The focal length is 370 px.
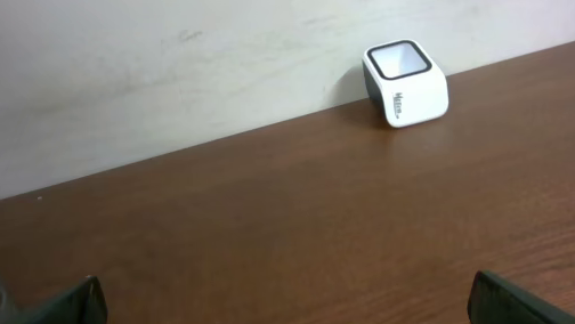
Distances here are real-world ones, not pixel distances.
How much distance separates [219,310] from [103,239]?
0.22 metres

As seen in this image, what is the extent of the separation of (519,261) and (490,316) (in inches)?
9.84

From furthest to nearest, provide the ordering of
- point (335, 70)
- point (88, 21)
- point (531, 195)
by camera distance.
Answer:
point (335, 70)
point (88, 21)
point (531, 195)

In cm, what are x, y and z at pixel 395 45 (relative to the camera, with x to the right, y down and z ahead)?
(16.3, -17.7, 55.8)

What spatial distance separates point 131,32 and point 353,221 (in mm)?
422

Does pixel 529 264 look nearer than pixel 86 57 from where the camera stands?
Yes

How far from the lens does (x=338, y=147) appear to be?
0.51m

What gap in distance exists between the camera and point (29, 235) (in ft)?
1.63

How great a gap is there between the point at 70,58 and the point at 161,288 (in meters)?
0.39

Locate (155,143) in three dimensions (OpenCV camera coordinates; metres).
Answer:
(-0.224, -0.032, 0.630)

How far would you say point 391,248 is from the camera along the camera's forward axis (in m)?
0.33

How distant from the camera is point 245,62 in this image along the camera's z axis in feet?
1.92

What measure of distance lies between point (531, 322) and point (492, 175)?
0.36 meters

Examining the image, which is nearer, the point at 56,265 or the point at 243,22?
the point at 56,265

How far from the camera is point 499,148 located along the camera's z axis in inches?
16.75

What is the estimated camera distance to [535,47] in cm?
64.0

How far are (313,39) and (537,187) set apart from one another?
1.231 ft

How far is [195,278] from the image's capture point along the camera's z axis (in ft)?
1.17

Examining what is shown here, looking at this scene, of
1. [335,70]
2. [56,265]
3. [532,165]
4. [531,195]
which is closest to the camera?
[531,195]

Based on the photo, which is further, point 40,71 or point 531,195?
point 40,71

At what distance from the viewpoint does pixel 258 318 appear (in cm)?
29.9

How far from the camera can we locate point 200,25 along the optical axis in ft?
1.81

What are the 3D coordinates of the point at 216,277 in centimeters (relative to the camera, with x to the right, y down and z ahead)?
(-6.8, 11.0, 35.1)
